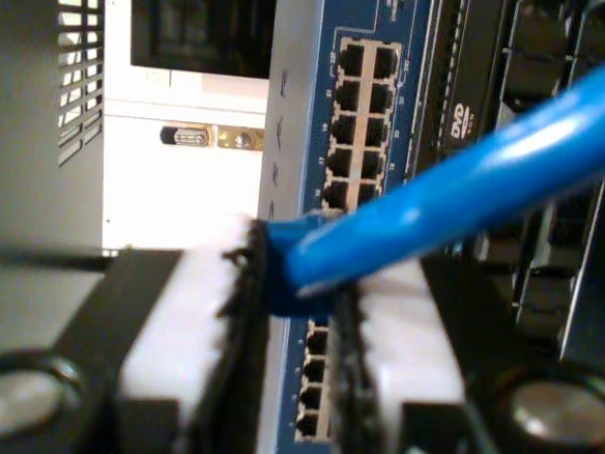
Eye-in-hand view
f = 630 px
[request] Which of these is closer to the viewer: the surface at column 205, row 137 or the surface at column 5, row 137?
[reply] the surface at column 5, row 137
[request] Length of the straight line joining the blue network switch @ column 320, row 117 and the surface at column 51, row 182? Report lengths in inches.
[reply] about 11.1 inches
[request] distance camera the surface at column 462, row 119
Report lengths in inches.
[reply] about 10.3 inches
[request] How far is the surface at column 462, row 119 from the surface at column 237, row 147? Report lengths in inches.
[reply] about 111.2 inches
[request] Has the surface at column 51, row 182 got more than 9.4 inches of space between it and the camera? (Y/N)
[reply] Y
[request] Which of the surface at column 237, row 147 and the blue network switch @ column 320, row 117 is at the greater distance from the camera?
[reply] the surface at column 237, row 147
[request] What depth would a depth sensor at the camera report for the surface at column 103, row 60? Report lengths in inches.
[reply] about 24.0 inches
